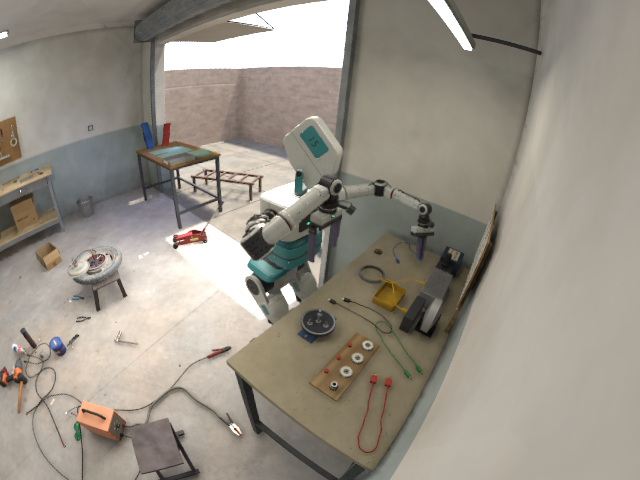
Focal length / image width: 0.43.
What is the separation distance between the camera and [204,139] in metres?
6.712

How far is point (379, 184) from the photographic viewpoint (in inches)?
58.35

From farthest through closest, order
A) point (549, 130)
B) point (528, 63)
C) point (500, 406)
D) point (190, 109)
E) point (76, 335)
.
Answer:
point (190, 109)
point (76, 335)
point (528, 63)
point (549, 130)
point (500, 406)

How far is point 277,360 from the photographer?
920 mm

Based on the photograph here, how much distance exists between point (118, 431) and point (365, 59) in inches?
104.41

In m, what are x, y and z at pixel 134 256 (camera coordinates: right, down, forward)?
(-2.007, 0.179, 2.534)

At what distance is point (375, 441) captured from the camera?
2.227 ft

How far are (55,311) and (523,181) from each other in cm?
332.0

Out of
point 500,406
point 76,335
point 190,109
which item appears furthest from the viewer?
point 190,109

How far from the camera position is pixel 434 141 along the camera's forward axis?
1383 mm

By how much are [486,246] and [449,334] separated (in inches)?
19.68

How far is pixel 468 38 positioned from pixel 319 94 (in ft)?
17.536

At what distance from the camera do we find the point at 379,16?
1225mm

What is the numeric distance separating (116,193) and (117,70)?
2.038 m

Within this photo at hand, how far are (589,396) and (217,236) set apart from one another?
323.2cm

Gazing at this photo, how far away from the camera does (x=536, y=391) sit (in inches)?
5.14

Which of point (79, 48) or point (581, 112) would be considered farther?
point (79, 48)

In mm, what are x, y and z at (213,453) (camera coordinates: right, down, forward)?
(-594, 1191, 1144)

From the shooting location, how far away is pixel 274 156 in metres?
6.029

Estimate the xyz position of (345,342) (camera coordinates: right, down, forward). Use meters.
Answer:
(0.098, 0.396, 1.019)

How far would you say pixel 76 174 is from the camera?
3.025 m

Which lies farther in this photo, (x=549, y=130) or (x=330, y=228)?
(x=330, y=228)

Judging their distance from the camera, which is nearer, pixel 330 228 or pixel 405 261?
pixel 405 261
